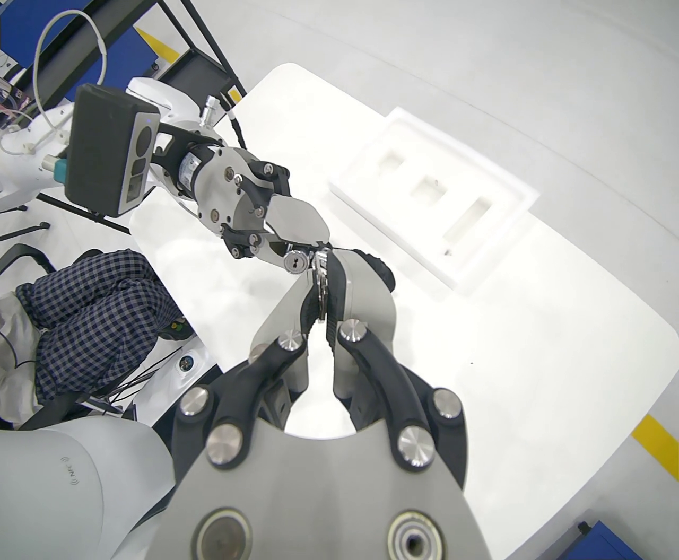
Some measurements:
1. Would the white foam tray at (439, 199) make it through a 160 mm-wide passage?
no
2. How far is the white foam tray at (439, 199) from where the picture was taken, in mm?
About 436 mm.
